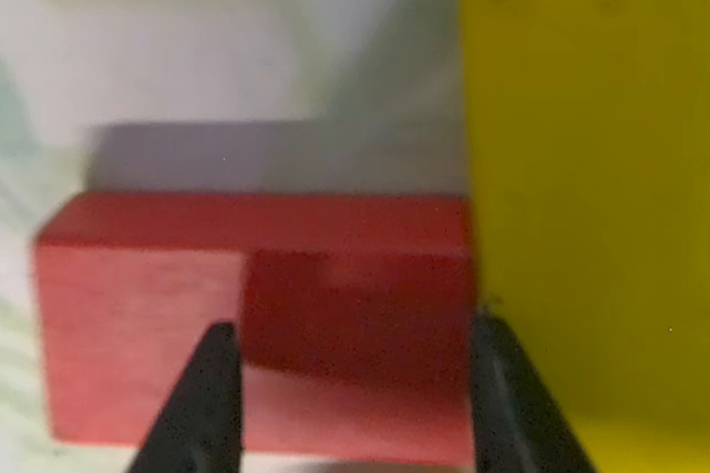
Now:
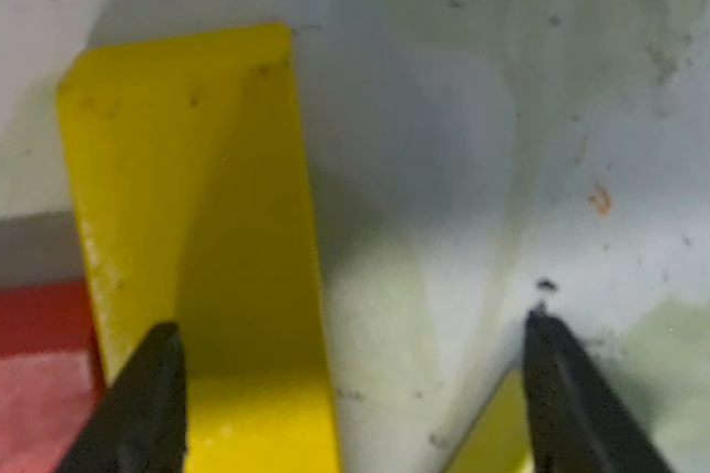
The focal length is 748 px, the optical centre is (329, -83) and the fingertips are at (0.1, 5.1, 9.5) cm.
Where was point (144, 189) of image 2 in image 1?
[541, 104]
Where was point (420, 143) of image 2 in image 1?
out of view
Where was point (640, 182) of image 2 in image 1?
out of view
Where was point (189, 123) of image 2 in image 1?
[597, 37]
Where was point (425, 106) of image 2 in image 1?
out of view
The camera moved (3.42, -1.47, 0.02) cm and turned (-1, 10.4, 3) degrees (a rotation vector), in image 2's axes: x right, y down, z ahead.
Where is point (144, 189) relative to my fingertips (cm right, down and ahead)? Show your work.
Match in image 1: (541, 104)
Lens distortion: small
With the camera's turn undone = (541, 104) rotated by (1, -10.4, -3) degrees = (408, 77)
Parallax in x = 408 - 144 = 264 px
Pixels from centre = 408 - 329 = 79 px
Depth = (focal length * move right - pixels from centre * move ahead) / parallax = (748 * 3.42 - 79 * 0.02) / 264 = (2558.16 - 1.58) / 264 = 2556.58 / 264 = 9.7 cm
Right of the camera ≈ -2.4 cm
Down from the camera ≈ 3.3 cm
Offset = (right, down, depth) - fingertips = (-2.4, 3.3, 9.7) - (0.1, 5.1, 9.5) = (-2.5, -1.8, 0.2) cm
If I closed now, would that point be between the fingertips? maybe
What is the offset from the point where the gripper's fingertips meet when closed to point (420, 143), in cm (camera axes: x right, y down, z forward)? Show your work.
Match in image 1: out of view, so can't triangulate
Depth by eye ≈ 11.3 cm
Right of the camera ≈ 1.4 cm
Down from the camera ≈ 3.2 cm
Offset = (right, down, depth) - fingertips = (1.4, 3.2, 11.3) - (0.1, 5.1, 9.5) = (1.3, -1.9, 1.8) cm
If I closed now, would that point be between the fingertips? no
